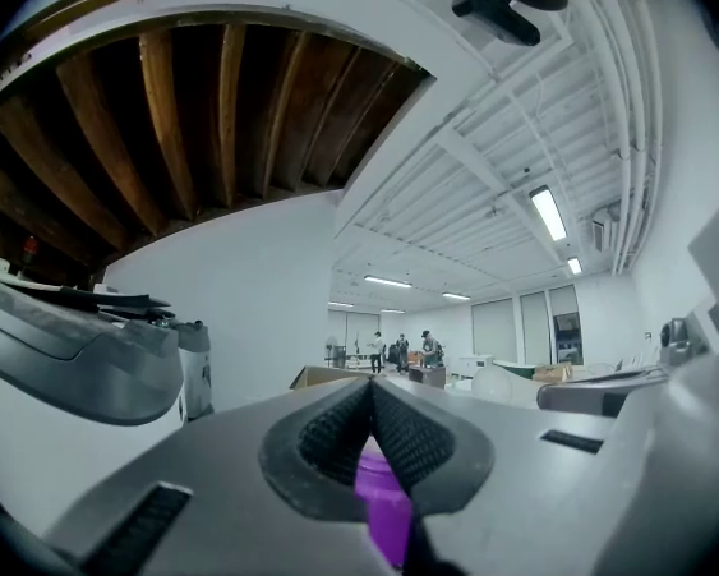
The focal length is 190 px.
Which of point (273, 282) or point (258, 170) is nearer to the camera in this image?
point (258, 170)

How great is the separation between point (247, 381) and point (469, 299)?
5387mm

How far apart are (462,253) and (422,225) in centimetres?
123.6

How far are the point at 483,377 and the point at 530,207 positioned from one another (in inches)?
107.44

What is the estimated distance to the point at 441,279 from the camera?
4.255 meters

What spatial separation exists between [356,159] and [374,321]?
4574mm

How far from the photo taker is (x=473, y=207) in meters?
2.023

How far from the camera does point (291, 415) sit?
0.066m

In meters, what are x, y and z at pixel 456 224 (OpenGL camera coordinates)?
(1.315, 0.869, -2.364)

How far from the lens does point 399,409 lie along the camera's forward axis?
0.082 meters

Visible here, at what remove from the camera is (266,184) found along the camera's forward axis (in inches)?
47.51

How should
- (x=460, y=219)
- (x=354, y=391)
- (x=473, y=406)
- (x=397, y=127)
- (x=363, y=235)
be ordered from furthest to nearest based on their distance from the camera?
(x=363, y=235), (x=460, y=219), (x=397, y=127), (x=354, y=391), (x=473, y=406)

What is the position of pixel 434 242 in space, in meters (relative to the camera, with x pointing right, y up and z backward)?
(1.203, 0.737, -2.901)

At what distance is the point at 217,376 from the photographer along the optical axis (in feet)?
3.611

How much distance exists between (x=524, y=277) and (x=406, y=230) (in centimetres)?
334.0

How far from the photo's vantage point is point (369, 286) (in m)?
4.391

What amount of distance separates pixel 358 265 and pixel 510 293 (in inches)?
164.83

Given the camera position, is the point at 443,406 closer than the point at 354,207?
Yes

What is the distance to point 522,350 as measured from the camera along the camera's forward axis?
3.943 metres

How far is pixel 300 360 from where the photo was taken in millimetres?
1479

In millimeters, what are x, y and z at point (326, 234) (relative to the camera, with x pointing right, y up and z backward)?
(-307, 494, -1721)

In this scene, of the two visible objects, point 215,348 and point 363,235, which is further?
point 363,235

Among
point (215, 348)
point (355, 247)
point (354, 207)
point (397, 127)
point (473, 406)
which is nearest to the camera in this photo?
point (473, 406)
